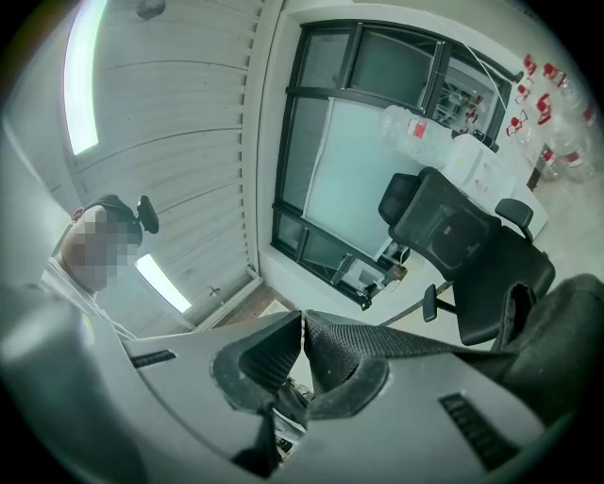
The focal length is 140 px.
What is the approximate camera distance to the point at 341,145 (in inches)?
54.91

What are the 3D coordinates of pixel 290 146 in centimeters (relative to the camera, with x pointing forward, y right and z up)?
(181.7, -17.7, 134.4)

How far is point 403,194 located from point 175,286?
2392 mm

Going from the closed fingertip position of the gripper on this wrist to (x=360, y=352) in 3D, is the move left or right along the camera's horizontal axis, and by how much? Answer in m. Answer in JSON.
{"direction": "right", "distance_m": 0.034}

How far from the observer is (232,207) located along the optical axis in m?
2.04

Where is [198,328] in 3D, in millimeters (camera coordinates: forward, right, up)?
(2116, -1970, -1660)

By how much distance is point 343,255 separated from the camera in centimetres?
232.7

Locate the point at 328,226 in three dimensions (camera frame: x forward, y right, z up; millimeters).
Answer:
(2021, 374, 206)

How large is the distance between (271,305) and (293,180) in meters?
2.49

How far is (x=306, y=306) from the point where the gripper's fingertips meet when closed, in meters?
3.09

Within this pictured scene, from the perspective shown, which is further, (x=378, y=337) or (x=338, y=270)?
(x=338, y=270)

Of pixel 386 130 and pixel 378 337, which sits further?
pixel 386 130

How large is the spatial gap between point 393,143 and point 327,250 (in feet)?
6.21

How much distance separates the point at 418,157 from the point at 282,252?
2.60 m

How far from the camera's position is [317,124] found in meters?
1.47

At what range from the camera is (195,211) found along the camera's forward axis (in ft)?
5.08

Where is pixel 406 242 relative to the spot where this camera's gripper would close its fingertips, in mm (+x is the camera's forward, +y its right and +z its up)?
(724, 693, 42)

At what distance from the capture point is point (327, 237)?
200.3 centimetres

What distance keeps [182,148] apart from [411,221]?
2075mm

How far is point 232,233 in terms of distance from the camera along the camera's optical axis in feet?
7.57

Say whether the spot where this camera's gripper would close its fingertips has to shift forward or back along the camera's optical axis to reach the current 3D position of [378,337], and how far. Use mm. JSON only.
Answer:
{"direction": "back", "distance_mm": 45}

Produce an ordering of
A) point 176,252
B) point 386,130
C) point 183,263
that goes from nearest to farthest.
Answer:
point 386,130 → point 176,252 → point 183,263

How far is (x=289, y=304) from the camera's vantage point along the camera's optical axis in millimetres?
3152

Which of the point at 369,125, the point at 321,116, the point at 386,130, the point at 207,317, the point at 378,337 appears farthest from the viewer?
the point at 207,317

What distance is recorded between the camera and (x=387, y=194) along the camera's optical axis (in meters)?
0.85

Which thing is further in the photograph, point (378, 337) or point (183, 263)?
point (183, 263)

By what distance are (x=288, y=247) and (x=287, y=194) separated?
112.1 centimetres
